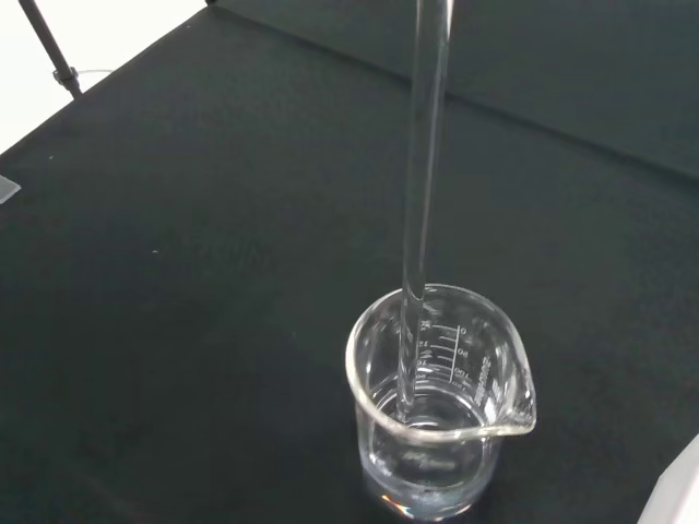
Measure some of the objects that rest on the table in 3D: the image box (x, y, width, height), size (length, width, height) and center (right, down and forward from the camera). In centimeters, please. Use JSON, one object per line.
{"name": "clear glass beaker", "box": [345, 284, 191, 237], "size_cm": [6.4, 6.3, 9.6], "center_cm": [3.5, 6.6, 28.7]}

